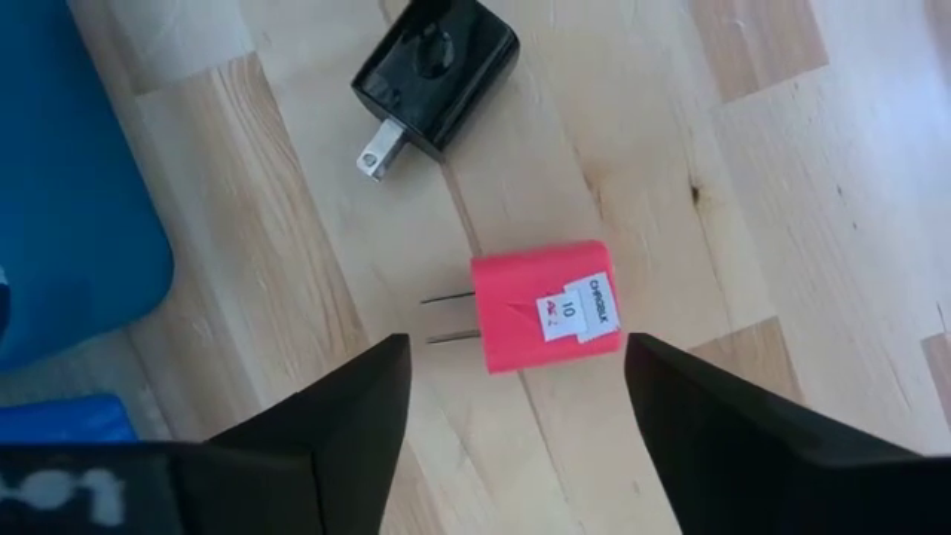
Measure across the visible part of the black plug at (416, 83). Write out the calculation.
Real size ≈ 3.0 cm
Opposite edges: (374, 51), (464, 121)
Apparent size = √((464 − 374)² + (121 − 51)²) = 114 px
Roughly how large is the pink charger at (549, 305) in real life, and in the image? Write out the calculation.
Real size ≈ 3.7 cm
Opposite edges: (479, 317), (614, 295)
Apparent size = √((614 − 479)² + (317 − 295)²) = 137 px
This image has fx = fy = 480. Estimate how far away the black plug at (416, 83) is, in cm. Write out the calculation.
Depth = focal length × real size / apparent size = 480 × 3.0 / 114 = 12.6 cm
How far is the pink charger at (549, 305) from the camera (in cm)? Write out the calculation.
Depth = focal length × real size / apparent size = 480 × 3.7 / 137 = 13.0 cm
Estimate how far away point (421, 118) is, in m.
0.129
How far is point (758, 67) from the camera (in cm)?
15.9
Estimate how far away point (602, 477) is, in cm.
16.7
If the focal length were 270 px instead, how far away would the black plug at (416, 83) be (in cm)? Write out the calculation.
Depth = focal length × real size / apparent size = 270 × 3.0 / 114 = 7.1 cm
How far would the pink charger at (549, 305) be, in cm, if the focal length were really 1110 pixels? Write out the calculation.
Depth = focal length × real size / apparent size = 1110 × 3.7 / 137 = 30.0 cm
